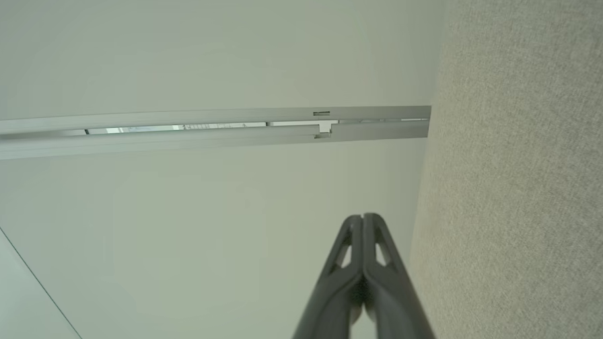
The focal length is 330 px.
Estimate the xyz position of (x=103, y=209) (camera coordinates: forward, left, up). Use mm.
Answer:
(653, 359, -75)

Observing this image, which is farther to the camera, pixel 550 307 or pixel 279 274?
pixel 279 274

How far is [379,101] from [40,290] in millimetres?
798

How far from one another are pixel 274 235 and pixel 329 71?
1.094ft

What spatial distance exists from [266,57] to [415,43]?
23.2 centimetres

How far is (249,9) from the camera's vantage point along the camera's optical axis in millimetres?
507

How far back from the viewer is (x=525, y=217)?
19.8 centimetres

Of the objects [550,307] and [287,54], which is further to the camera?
[287,54]

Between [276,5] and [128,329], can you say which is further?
[128,329]

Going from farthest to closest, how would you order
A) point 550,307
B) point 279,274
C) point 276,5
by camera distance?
1. point 279,274
2. point 276,5
3. point 550,307

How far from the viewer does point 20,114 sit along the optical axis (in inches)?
22.96

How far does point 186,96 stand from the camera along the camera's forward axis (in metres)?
0.563

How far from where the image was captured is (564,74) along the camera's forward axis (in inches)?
6.51

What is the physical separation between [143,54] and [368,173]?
1.327ft

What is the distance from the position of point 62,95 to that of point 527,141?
2.096ft

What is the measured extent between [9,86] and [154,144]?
0.221m

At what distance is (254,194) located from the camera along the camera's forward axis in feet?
2.078

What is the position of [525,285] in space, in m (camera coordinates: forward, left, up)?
(0.197, -0.150, -0.078)

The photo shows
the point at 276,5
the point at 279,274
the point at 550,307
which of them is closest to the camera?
the point at 550,307

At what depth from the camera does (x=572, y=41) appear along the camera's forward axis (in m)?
0.160

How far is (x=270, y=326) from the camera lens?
2.592 ft

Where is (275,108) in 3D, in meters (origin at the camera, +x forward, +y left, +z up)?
(0.566, 0.040, 0.099)

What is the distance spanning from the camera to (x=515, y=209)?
208mm
